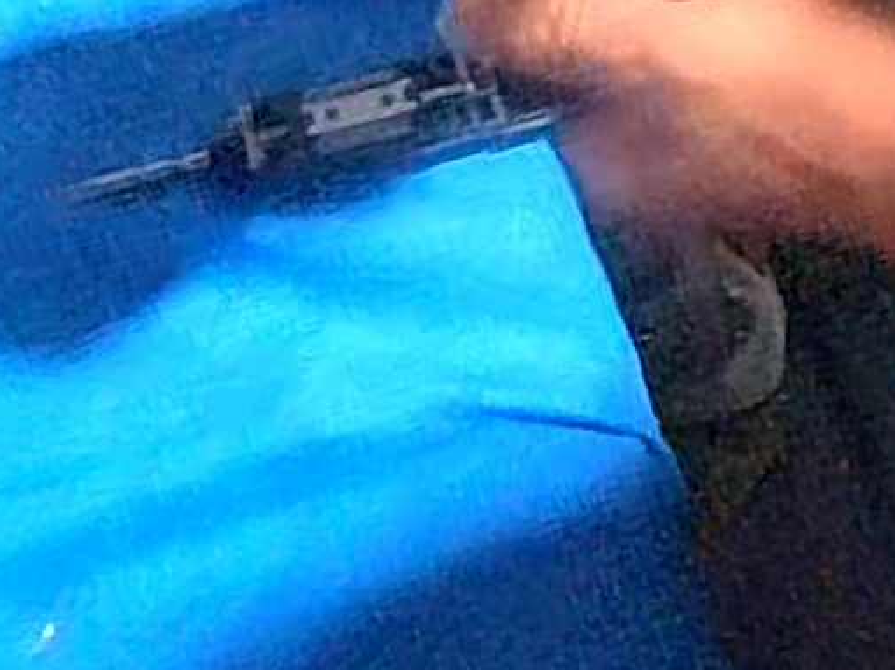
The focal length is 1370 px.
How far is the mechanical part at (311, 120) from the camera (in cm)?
30.2
